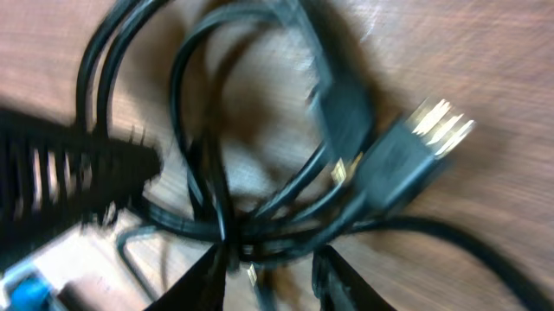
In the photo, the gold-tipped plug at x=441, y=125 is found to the right of the gripper.
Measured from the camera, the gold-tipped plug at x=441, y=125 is 78 mm away.
